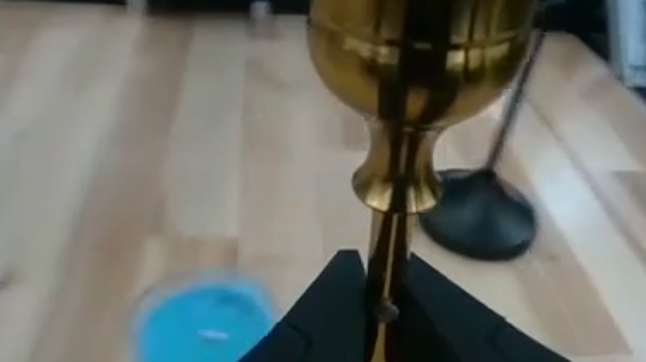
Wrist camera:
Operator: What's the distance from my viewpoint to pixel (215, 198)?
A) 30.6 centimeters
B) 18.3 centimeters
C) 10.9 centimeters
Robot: A
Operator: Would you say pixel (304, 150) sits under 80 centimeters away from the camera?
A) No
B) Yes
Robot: B
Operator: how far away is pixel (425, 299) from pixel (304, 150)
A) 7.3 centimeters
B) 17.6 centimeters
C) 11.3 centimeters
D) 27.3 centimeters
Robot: D
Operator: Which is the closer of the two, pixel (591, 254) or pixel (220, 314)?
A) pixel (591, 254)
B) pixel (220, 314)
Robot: B
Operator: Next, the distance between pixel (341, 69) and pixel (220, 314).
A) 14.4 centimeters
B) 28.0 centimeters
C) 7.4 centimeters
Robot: A
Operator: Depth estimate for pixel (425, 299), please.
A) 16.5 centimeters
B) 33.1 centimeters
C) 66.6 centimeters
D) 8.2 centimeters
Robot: D
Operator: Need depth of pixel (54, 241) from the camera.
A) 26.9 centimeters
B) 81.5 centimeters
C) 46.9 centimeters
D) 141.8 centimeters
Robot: A
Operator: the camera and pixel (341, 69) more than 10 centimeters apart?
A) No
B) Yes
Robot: A
